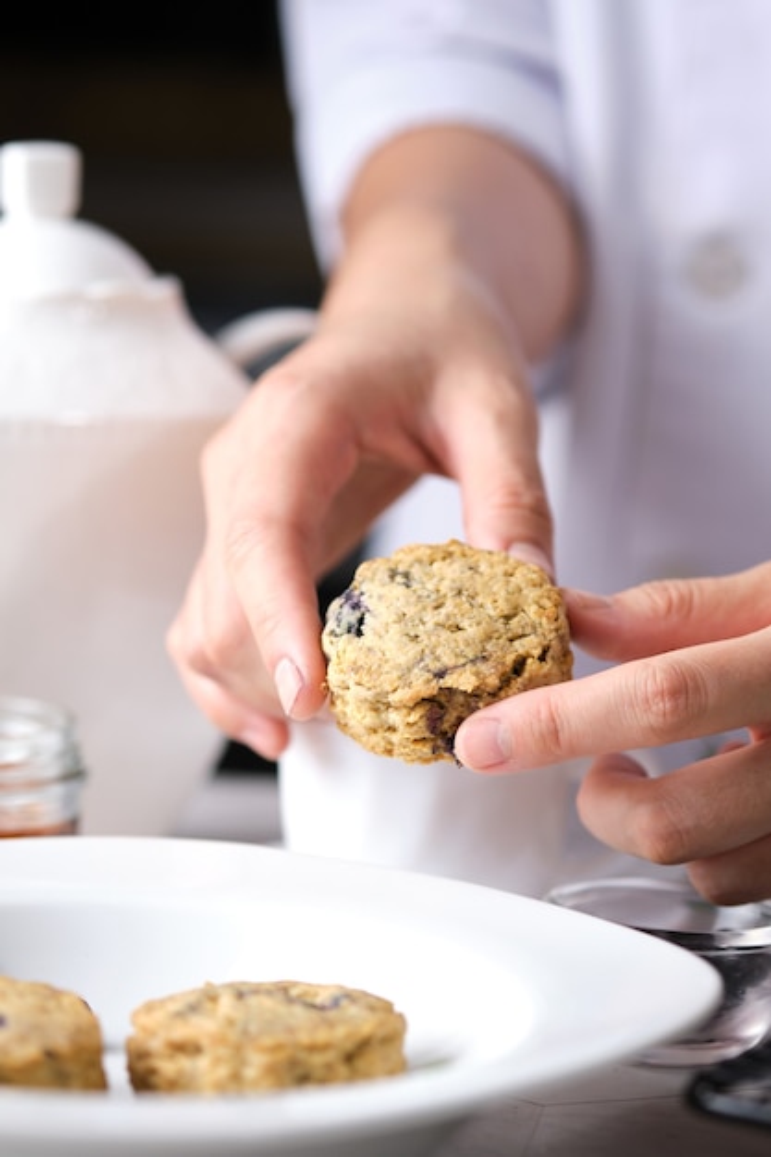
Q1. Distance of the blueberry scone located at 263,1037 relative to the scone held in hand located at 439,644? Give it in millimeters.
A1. The scone held in hand located at 439,644 and the blueberry scone located at 263,1037 sit about 128 mm from each other.

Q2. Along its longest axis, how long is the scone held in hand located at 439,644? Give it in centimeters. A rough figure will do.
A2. The actual length of the scone held in hand located at 439,644 is close to 6 cm.

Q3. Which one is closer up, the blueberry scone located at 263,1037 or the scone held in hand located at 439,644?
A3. For the blueberry scone located at 263,1037 versus the scone held in hand located at 439,644, closer to the camera is the blueberry scone.

